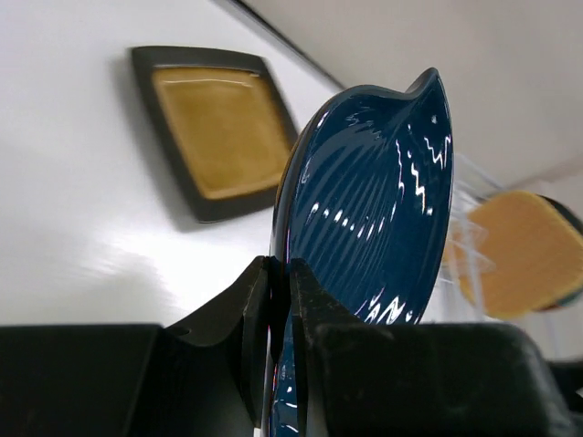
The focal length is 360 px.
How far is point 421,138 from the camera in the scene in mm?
210

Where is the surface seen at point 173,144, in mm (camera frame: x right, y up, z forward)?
(-117, 73, 355)

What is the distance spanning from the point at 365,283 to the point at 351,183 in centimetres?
5.9

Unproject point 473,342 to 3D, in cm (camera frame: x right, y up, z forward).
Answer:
(1.7, -1.1, 3.2)

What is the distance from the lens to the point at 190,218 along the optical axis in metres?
0.366

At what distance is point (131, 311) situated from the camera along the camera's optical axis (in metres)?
0.302

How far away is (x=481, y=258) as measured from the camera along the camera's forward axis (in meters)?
0.629

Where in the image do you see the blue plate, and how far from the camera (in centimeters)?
[373, 210], 19.8 centimeters

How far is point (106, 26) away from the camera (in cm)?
36.7

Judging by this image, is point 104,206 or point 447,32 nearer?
point 104,206

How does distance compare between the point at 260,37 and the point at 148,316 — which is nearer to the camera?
the point at 148,316

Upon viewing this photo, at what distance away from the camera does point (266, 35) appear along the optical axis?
21.30 inches

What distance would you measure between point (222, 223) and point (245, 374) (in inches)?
12.49

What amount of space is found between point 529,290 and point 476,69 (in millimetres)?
384

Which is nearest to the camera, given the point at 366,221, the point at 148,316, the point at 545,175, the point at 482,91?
the point at 366,221

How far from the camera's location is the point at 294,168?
13.5 cm

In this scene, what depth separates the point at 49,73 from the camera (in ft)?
1.040

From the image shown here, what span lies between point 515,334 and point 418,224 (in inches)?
7.95
